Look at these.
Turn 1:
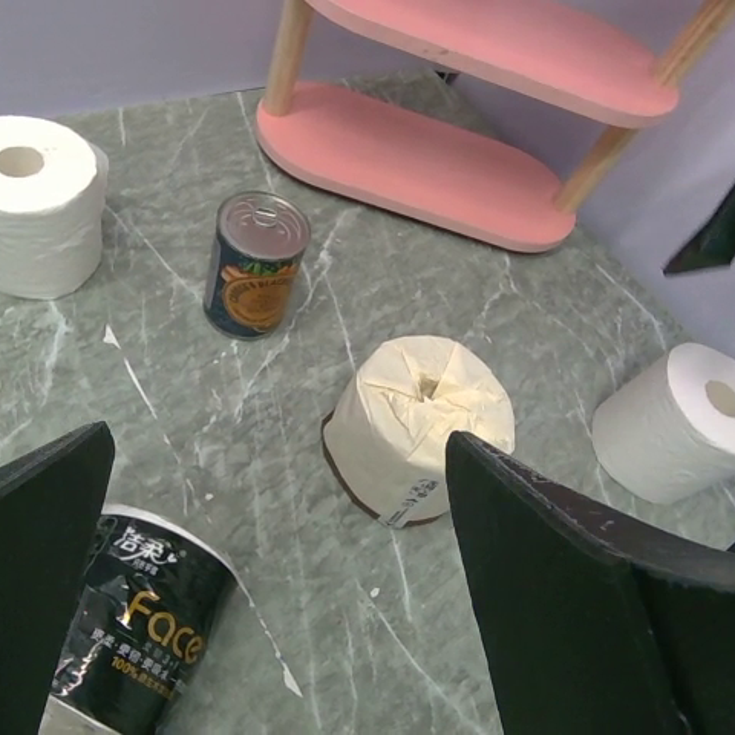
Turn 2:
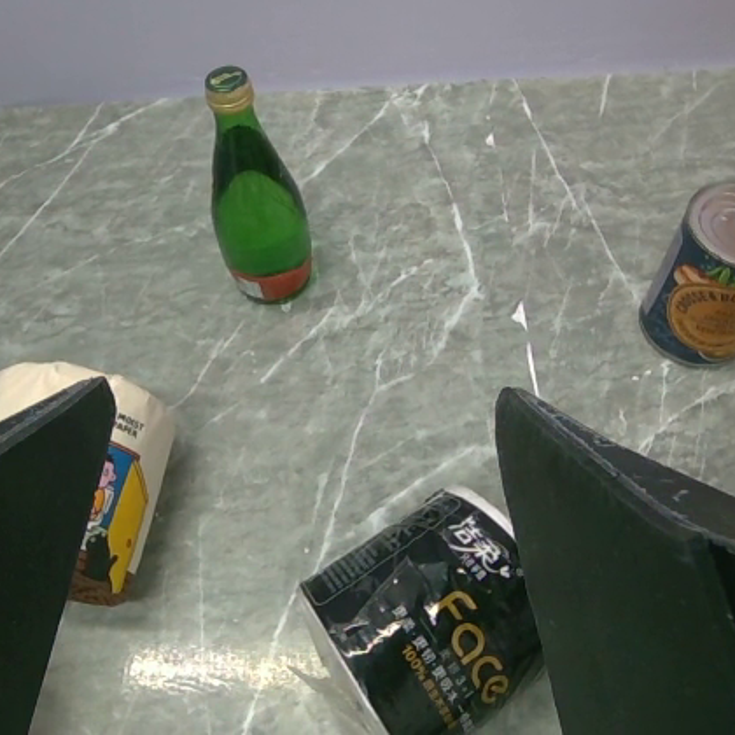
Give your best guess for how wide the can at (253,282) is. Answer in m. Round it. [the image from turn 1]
0.07 metres

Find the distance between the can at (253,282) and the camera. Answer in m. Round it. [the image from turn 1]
I'd say 0.47 metres.

